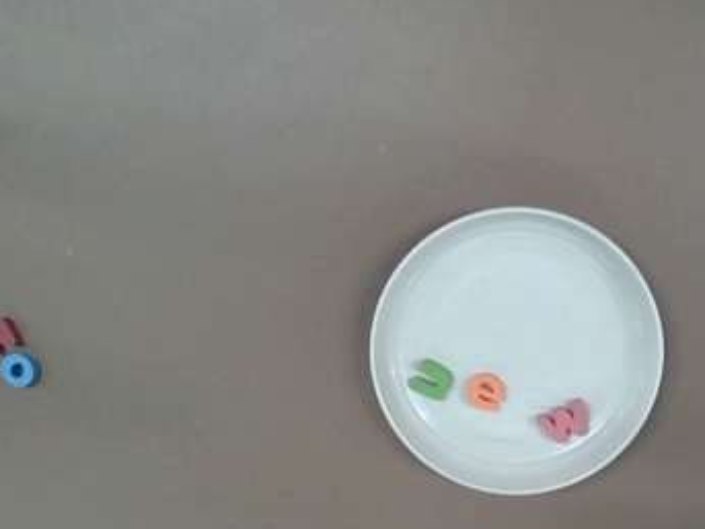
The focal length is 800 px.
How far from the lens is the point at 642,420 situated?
51.2 cm

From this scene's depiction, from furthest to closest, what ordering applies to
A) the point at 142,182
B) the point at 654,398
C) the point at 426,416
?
the point at 142,182 → the point at 426,416 → the point at 654,398

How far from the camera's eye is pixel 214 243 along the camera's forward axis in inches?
23.13

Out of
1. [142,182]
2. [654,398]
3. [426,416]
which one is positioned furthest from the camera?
[142,182]

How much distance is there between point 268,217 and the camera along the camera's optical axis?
577 millimetres

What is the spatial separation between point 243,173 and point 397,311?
0.146 m

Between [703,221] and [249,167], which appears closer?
[703,221]

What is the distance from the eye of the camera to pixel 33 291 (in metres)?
0.620

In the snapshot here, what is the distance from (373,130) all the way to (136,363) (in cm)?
24.4

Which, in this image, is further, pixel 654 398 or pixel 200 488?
pixel 200 488

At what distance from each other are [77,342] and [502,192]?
33.1 centimetres

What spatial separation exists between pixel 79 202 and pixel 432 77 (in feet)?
0.882

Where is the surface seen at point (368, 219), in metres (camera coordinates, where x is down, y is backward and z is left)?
(-0.031, -0.563, -0.013)

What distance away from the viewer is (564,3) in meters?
0.522

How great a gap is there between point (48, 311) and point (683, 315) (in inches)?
18.06

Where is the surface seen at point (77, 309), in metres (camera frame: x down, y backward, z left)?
(0.034, -0.614, 0.199)

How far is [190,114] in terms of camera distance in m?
0.582

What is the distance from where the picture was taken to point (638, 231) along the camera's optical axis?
1.719 feet

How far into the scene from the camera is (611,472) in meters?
0.541

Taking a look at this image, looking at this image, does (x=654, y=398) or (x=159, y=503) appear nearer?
(x=654, y=398)

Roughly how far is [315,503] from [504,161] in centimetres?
28.5

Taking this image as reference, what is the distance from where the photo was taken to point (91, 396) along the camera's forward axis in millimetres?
619

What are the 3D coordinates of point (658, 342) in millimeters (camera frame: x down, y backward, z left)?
(51, -505, -203)
